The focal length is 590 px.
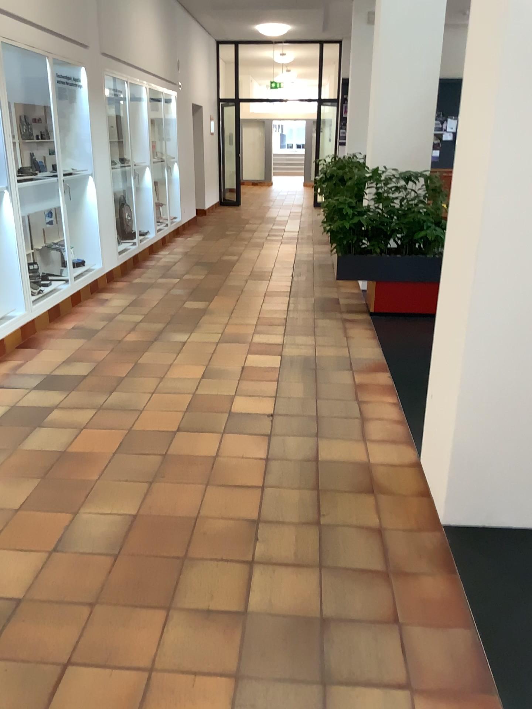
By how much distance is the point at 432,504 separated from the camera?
2498mm

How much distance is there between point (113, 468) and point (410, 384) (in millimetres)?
2050

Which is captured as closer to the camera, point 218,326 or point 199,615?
point 199,615

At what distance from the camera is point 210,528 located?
239 cm

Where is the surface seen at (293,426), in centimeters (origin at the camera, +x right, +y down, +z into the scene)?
(16, 44, 328)

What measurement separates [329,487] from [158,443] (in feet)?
3.09

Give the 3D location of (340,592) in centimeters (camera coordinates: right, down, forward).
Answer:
(27, 86, 206)

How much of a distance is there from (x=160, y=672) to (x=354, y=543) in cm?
91

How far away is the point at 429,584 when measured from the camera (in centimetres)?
212

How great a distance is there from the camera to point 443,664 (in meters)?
1.78

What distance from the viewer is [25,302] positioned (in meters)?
4.60

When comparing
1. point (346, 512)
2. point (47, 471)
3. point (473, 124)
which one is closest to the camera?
point (473, 124)

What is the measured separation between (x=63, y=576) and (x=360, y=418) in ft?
6.10

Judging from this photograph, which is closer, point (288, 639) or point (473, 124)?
point (288, 639)

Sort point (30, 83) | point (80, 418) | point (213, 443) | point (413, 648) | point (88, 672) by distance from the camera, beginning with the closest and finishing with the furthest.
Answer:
point (88, 672) < point (413, 648) < point (213, 443) < point (80, 418) < point (30, 83)

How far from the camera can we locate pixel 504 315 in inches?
80.6

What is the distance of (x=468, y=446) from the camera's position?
2.26 meters

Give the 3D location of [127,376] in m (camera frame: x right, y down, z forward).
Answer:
(-0.92, 0.20, 3.95)

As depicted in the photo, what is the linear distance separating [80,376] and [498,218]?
2.89 m

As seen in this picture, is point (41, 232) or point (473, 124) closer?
point (473, 124)

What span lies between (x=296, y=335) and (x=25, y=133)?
8.41 feet

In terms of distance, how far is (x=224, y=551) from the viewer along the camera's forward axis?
2.26 m

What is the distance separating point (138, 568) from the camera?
2158 millimetres
